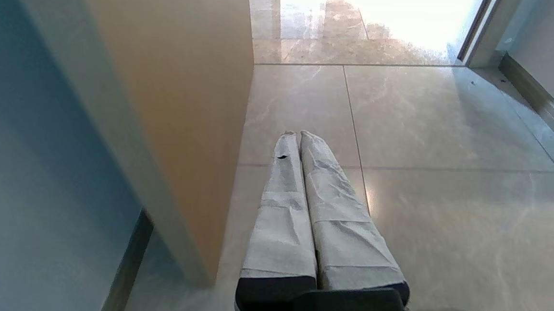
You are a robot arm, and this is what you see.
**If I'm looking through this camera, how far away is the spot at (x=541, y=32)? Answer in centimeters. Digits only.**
117.1

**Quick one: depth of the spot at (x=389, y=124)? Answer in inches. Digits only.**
44.8

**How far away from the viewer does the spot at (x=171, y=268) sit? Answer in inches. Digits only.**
30.1

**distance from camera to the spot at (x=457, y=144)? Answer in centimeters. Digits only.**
106.3

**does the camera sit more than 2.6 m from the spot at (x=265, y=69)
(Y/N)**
N

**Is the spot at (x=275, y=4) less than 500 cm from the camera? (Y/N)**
Y

